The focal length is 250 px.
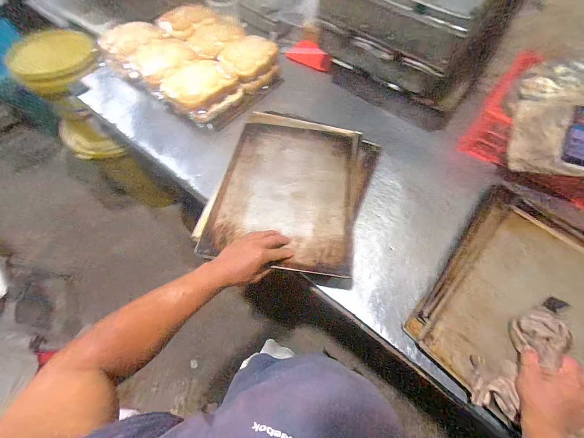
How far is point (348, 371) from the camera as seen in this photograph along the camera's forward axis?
0.40m

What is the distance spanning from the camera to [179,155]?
2.449 ft

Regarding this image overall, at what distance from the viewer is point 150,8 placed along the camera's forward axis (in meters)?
1.05

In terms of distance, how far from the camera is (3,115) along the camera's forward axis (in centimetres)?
173.6

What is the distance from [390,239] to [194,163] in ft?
1.94

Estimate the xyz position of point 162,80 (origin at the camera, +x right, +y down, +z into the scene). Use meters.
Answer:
(-0.373, -0.400, 0.731)

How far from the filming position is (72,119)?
1.01 m

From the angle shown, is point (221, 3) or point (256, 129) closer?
point (256, 129)

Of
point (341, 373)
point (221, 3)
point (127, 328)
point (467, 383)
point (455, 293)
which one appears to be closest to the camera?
point (127, 328)

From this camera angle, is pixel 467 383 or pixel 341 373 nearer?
pixel 341 373

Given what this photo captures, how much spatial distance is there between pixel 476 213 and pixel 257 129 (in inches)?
25.52

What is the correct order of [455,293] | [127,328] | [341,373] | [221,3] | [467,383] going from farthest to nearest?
[221,3]
[455,293]
[467,383]
[341,373]
[127,328]

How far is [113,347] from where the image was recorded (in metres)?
0.33

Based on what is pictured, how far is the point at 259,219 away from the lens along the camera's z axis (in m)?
0.58

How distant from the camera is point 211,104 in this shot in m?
0.74

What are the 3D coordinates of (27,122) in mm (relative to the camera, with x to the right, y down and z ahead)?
(-1949, -712, 1869)

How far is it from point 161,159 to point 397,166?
68.8 centimetres

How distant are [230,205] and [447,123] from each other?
70.5cm

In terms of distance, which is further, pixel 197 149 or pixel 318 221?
pixel 197 149

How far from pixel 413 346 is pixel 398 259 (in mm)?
190

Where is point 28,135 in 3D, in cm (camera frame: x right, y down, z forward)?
(-206.4, -65.4, 198.6)

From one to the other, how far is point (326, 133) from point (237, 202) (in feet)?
1.16

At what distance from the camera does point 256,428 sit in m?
0.22
